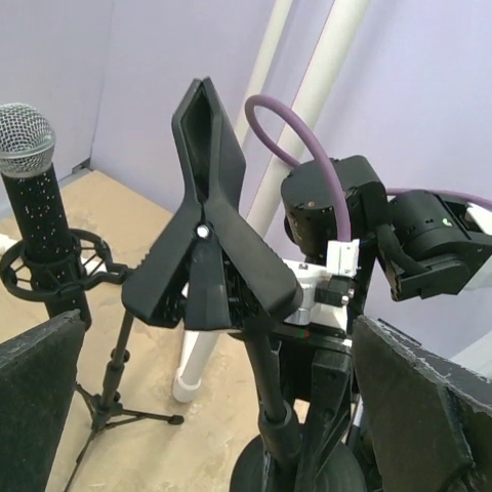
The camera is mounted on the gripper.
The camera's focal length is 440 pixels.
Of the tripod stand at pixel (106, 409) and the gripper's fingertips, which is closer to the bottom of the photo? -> The tripod stand at pixel (106, 409) is nearer the bottom of the photo than the gripper's fingertips.
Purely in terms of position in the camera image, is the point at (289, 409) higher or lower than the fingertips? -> The point at (289, 409) is lower in the camera image.
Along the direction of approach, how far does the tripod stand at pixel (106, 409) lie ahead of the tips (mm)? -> Only counting the approach direction, the tripod stand at pixel (106, 409) is forward of the fingertip plane by 129 mm.
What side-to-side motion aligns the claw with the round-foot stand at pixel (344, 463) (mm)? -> The lateral shift required before the jaws line up with the round-foot stand at pixel (344, 463) is 89 mm to the right.
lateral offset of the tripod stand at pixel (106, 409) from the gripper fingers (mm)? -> The side offset from the fingertips to the tripod stand at pixel (106, 409) works out to 155 mm to the left.
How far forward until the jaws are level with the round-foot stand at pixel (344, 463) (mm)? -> Along the gripper's pointing direction, the round-foot stand at pixel (344, 463) lies ahead of the fingertips by 23 mm.
